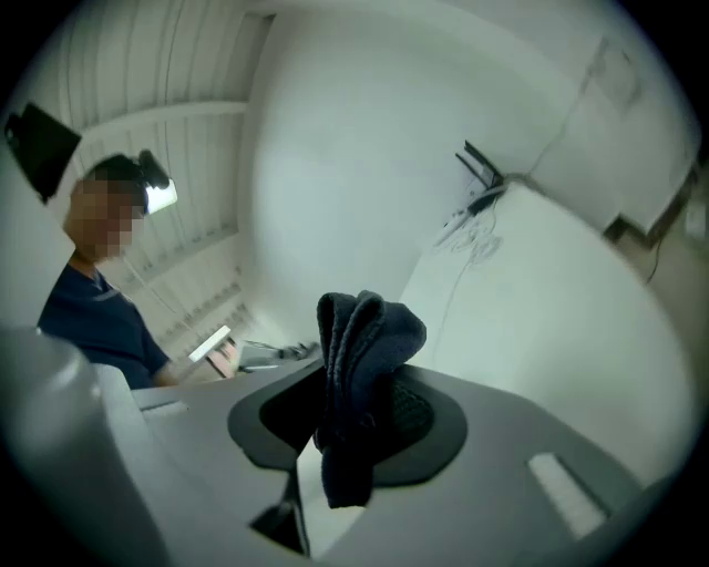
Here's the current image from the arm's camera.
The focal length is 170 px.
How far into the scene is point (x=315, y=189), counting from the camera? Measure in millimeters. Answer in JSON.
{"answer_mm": 1168}
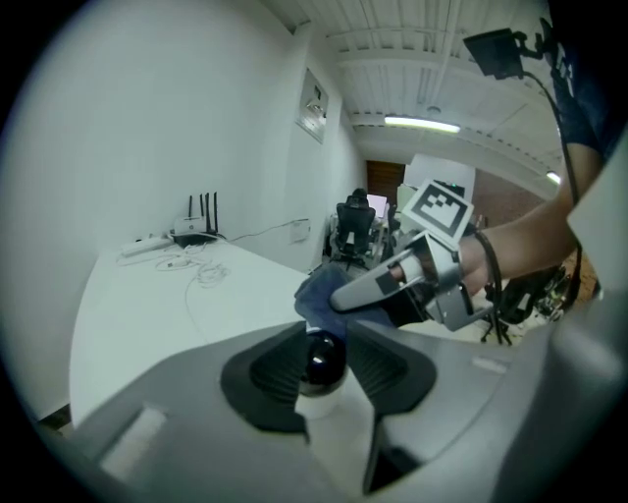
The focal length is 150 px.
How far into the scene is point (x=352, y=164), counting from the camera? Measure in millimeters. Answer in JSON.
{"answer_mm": 2909}
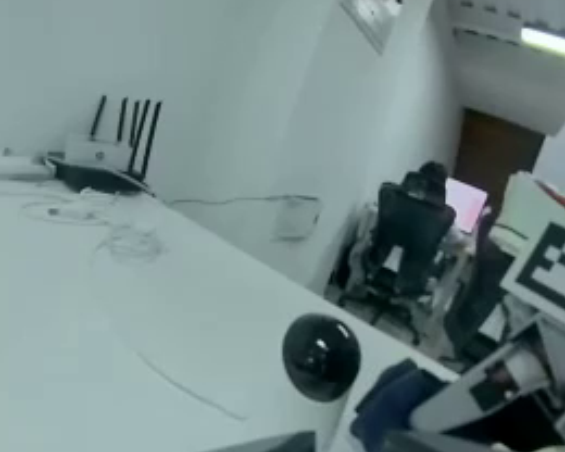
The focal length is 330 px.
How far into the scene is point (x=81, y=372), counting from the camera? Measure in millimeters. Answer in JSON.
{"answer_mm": 240}
